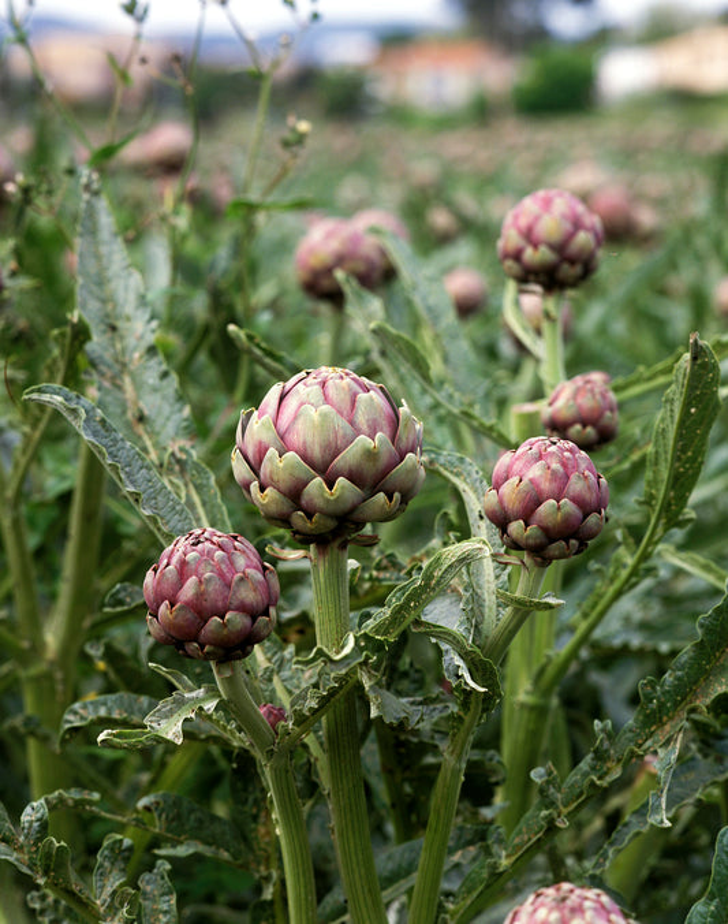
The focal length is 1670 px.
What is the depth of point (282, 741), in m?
0.876
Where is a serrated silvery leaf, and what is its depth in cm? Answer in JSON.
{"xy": [124, 335], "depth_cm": 108.1}
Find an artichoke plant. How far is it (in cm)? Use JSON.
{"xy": [328, 454], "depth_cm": 84.1}
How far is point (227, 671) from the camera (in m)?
0.852
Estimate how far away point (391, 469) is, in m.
0.851
